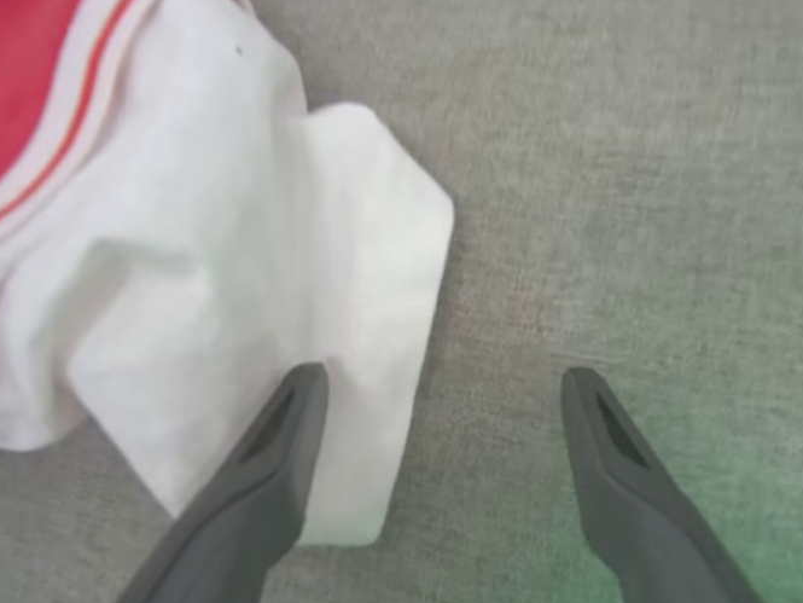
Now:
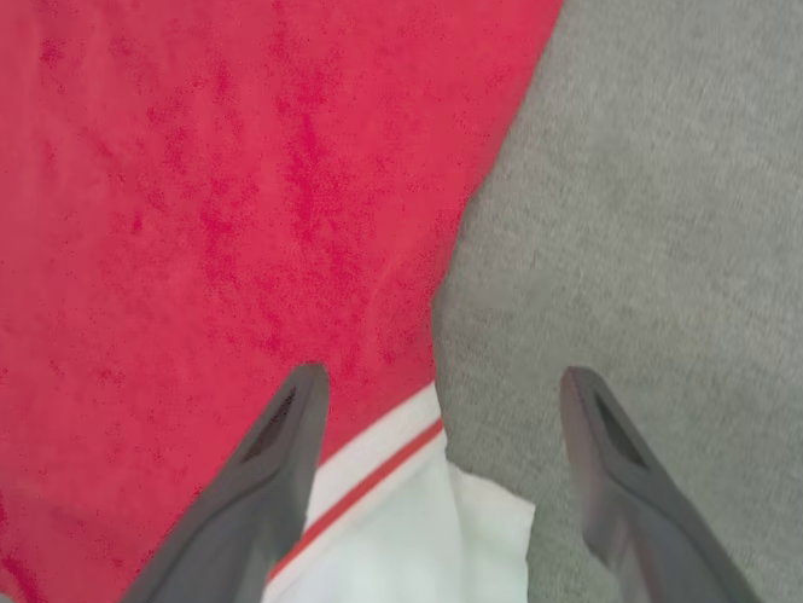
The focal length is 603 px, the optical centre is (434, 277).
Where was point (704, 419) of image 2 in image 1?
out of view
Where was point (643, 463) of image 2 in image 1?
on the gripper
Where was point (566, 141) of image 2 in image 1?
out of view
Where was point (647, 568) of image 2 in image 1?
on the gripper
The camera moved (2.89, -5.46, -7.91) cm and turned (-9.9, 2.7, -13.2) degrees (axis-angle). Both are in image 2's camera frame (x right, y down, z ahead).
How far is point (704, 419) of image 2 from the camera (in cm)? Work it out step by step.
In image 1: out of view, so can't triangulate
Estimated depth ≈ 18.5 cm
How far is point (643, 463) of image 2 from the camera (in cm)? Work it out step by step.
In image 1: it moves with the camera, so can't triangulate
Estimated depth ≈ 8.3 cm
